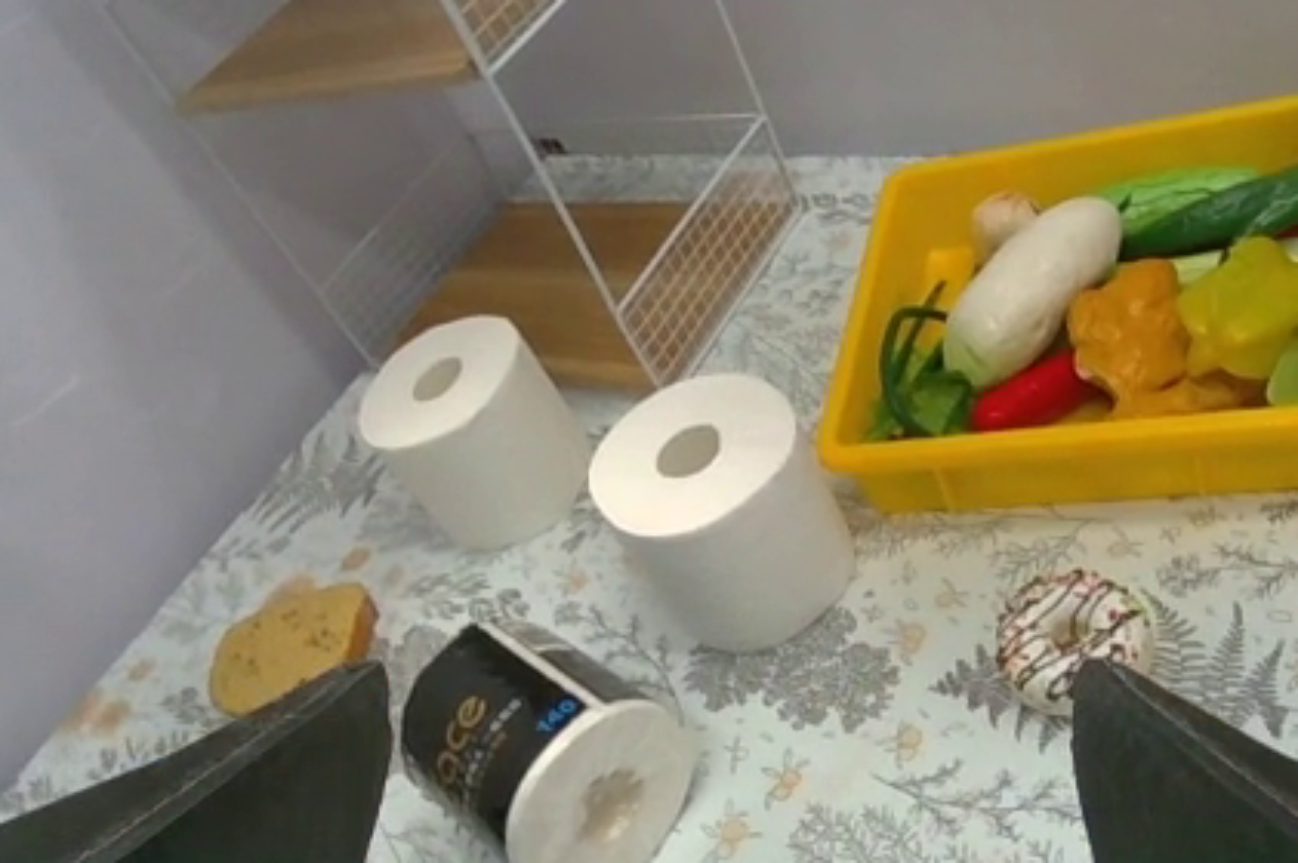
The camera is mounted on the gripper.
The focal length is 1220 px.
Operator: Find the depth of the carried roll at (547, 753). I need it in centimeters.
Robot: 51.7 cm
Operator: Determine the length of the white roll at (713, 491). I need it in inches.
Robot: 5.7 in
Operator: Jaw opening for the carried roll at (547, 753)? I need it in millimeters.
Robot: 89 mm
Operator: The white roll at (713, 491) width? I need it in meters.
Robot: 0.101 m
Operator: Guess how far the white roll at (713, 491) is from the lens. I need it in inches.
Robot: 22.7 in
